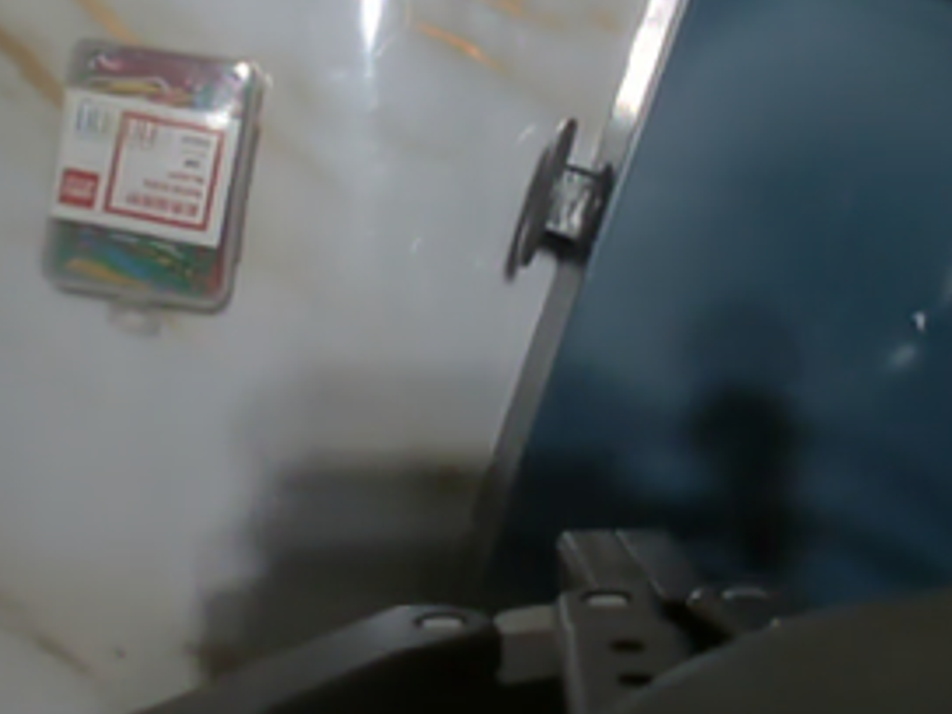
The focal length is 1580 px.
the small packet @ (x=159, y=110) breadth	5.2 cm
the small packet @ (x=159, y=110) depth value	43.0 cm
